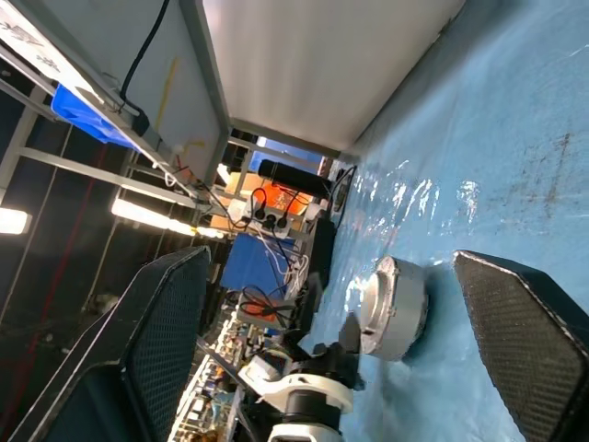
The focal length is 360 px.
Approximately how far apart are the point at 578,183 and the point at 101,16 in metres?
0.481

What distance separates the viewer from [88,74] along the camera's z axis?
1.311 feet

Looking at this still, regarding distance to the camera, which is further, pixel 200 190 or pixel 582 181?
pixel 200 190

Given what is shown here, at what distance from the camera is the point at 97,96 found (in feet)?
1.413

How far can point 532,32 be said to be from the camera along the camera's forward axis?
1.000 feet

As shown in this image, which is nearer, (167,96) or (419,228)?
(419,228)

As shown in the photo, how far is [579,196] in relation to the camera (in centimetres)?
19.7

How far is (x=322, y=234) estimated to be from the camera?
34.87 inches

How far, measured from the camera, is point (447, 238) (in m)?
0.332

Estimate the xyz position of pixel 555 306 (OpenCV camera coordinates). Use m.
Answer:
(0.050, 0.016, 0.067)

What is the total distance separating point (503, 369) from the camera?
79mm

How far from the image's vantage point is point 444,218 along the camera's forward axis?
34.9 cm

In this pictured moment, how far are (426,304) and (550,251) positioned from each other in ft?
0.398

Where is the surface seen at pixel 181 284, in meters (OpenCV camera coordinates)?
(-0.024, 0.014, 0.080)

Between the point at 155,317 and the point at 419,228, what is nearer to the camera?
the point at 155,317

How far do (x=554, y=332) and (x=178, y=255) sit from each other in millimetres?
81

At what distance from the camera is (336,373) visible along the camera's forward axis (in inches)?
12.28

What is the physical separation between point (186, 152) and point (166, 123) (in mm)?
158

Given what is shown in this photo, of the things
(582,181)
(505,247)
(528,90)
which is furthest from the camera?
(528,90)

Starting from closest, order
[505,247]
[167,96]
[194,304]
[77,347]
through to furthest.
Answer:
[77,347] → [194,304] → [505,247] → [167,96]

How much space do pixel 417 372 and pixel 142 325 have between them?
29.9 cm

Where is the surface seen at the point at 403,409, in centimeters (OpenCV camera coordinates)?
(9.7, 16.0, 30.9)

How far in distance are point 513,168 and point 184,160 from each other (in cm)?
72.2
